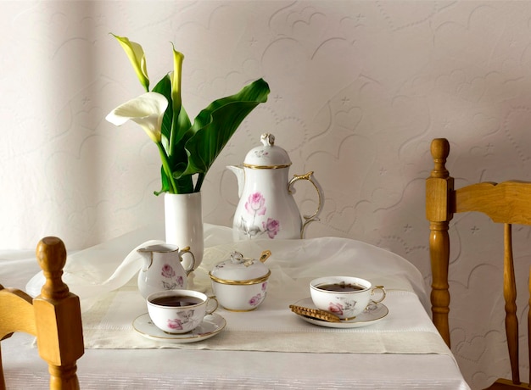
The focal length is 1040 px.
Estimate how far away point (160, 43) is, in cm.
206.6
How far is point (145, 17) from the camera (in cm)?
206.2
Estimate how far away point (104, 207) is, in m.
2.13
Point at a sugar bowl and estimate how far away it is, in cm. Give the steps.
Position in the image: (241, 281)
Opposite edges: (219, 303), (270, 253)
Span in pixels = sqrt((270 - 219)**2 + (303 - 253)**2) = 71 px
Real span ~ 11.2 cm
Depth = focal length * real span / span in pixels = 1040 * 11.2 / 71 = 164.1 cm
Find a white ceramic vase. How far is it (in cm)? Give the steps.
Position in the image: (185, 224)
Opposite edges: (178, 193), (196, 268)
Span in pixels = sqrt((196 - 178)**2 + (268 - 193)**2) = 77 px
Real span ~ 13.2 cm
Depth = focal length * real span / span in pixels = 1040 * 13.2 / 77 = 178.3 cm
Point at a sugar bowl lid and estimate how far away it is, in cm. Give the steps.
Position in the image: (241, 270)
Opposite edges: (209, 274), (268, 268)
Span in pixels = sqrt((268 - 209)**2 + (274 - 268)**2) = 59 px
Real span ~ 9.4 cm
Depth = focal length * real span / span in pixels = 1040 * 9.4 / 59 = 165.7 cm
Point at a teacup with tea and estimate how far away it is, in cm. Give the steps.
Position in the image: (344, 295)
Opposite edges: (310, 293), (384, 297)
Span in pixels = sqrt((384 - 310)**2 + (297 - 293)**2) = 74 px
Real span ~ 11.3 cm
Depth = focal length * real span / span in pixels = 1040 * 11.3 / 74 = 158.8 cm
